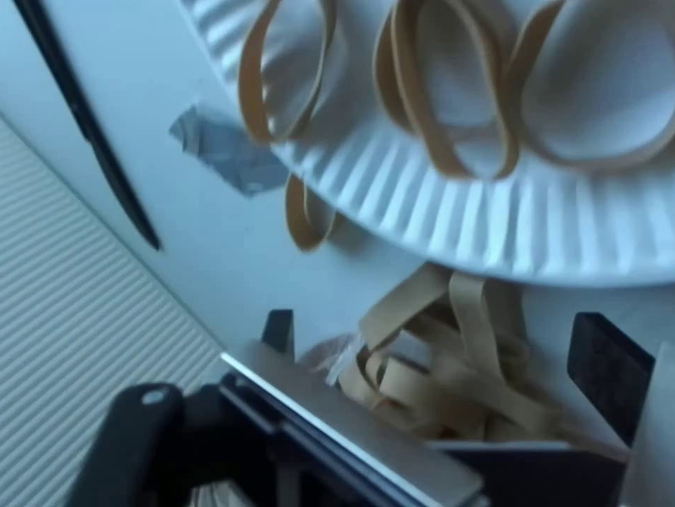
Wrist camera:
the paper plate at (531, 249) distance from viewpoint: 6.4 inches
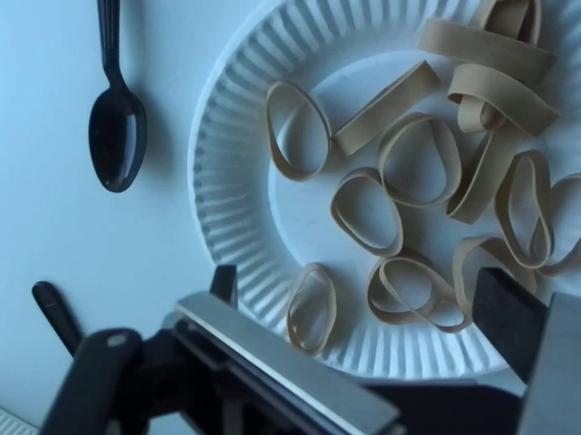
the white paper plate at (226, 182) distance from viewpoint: 9.6 inches
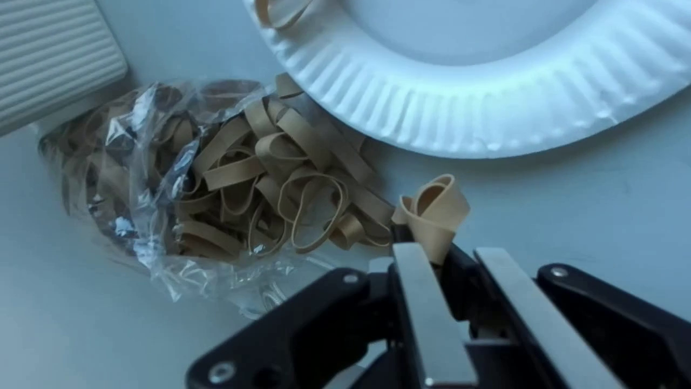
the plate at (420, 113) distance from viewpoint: 8.0 inches
